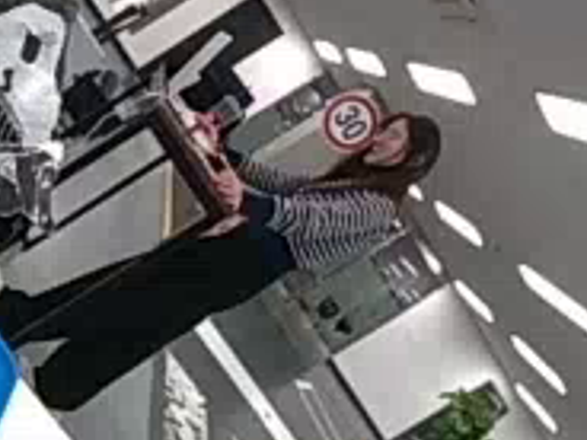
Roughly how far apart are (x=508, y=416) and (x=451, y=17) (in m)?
4.301

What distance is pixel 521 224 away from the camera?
5155 millimetres

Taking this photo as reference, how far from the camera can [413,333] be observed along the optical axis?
7.093 meters

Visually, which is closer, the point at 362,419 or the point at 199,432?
the point at 199,432

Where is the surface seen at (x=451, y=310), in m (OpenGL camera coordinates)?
(1.541, -0.885, -7.107)

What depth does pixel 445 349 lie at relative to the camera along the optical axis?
709.9 cm

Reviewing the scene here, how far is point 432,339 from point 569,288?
7.363 ft

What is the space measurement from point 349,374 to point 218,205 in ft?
18.275

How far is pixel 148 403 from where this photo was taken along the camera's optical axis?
10.898 ft

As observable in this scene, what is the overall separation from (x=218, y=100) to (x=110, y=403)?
1373 mm

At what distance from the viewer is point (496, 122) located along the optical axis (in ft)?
15.173

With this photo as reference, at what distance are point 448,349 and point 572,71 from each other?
13.350 ft

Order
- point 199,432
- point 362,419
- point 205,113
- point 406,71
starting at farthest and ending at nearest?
point 362,419 > point 406,71 > point 199,432 > point 205,113

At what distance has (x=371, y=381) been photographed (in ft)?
23.217

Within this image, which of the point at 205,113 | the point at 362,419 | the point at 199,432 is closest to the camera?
the point at 205,113

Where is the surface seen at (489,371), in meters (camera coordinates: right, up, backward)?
(1.903, -1.472, -7.123)

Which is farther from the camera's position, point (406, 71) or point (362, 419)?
point (362, 419)

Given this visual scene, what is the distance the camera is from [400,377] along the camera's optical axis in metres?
7.084

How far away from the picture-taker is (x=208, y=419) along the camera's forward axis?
4.012m

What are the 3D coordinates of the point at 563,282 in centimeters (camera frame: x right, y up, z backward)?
(188.2, -42.6, -509.2)

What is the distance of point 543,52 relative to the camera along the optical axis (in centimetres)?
369.7

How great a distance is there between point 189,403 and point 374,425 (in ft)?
11.879
